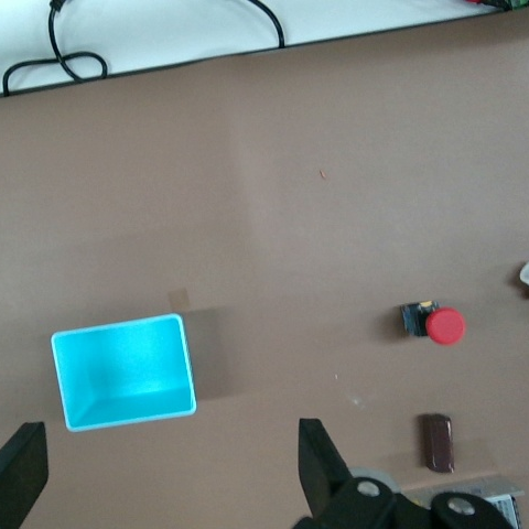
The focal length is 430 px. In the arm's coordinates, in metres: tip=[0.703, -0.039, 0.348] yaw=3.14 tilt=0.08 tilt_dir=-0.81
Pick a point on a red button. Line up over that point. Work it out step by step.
Red button: at (444, 324)
Spot straight below the gripper: (211, 311)
Offset right in the image ≈ 0.244 m
Offset up in the image ≈ -0.008 m
Image right, in the arm's axes = (cos(yaw), sin(yaw)) = (cos(3.14), sin(3.14)) = (-1.000, 0.002)
Image up, in the arm's axes = (-sin(yaw), cos(yaw)) = (-0.002, -1.000)
Move = offset right · image right + offset up · image up = 0.244 · (-1.000, 0.002) + (-0.008) · (-0.002, -1.000) = (-0.244, 0.008) m
Target = tip + move = (0.703, -0.039) + (-0.244, 0.008) = (0.459, -0.031) m
Distance to move = √((-0.244)² + 0.008²) = 0.244 m
Lined up before the move (within 0.02 m)? 0.244 ≥ 0.02, so no
